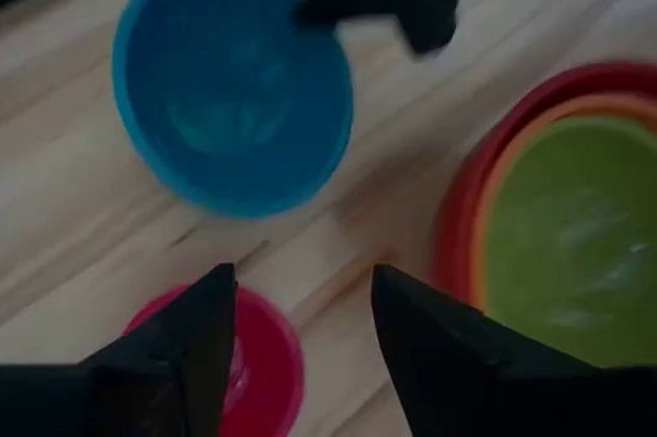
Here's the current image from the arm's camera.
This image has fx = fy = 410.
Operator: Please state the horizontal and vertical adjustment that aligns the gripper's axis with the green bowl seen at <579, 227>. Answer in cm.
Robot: right 22.5 cm and down 6.1 cm
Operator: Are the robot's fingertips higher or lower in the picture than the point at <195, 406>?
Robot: higher
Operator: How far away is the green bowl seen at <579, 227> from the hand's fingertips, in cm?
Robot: around 30.3 cm
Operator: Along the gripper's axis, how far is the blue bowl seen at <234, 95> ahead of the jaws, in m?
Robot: around 0.206 m
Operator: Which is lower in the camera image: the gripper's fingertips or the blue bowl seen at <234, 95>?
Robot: the gripper's fingertips
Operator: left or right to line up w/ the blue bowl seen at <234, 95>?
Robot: left
